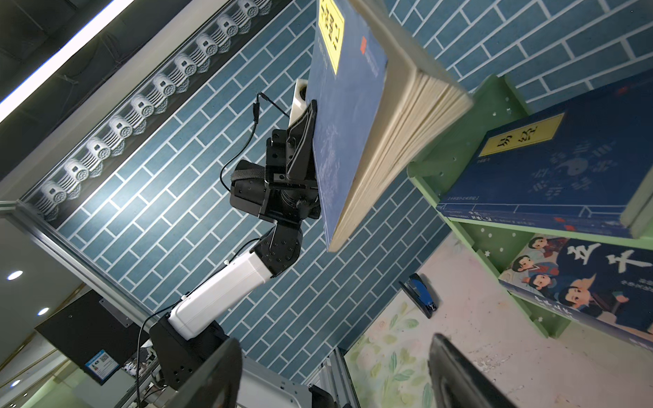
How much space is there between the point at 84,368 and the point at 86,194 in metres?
0.45

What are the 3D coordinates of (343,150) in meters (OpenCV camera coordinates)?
(0.010, -0.029, 0.140)

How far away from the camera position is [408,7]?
0.61 m

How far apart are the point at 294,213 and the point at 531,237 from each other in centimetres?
36.6

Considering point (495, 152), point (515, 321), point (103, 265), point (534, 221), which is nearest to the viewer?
point (534, 221)

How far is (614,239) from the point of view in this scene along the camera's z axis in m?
0.16

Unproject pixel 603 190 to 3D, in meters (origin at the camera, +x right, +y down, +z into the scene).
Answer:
(0.194, -0.009, 0.163)

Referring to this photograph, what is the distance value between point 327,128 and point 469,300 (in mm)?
555

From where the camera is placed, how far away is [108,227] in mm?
672

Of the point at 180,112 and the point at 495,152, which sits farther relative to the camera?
the point at 180,112

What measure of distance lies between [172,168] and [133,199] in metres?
0.13

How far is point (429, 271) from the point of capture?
71.0cm

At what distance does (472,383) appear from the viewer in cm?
6.2

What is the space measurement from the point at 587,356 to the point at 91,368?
1.12 m

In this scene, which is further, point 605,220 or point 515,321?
point 515,321

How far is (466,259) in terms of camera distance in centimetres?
63.4

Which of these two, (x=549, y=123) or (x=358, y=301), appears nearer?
(x=549, y=123)

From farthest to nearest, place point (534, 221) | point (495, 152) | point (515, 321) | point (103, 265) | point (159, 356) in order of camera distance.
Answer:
1. point (103, 265)
2. point (515, 321)
3. point (159, 356)
4. point (495, 152)
5. point (534, 221)

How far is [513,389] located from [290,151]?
1.575ft

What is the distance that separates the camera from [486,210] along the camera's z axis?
0.803 feet

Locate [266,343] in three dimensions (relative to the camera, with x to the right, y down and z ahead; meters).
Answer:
(-0.188, 0.415, 0.748)

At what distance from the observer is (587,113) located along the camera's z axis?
0.698 ft

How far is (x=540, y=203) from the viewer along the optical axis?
197mm
